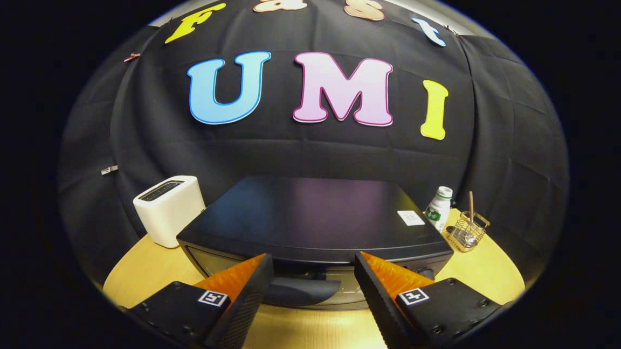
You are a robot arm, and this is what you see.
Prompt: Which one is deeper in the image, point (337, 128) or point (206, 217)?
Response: point (337, 128)

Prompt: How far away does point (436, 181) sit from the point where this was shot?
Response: 71.1 cm

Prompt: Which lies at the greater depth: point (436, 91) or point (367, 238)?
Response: point (436, 91)

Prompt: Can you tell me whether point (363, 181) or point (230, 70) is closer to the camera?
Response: point (363, 181)

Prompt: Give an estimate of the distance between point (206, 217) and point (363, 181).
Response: 29.4 cm

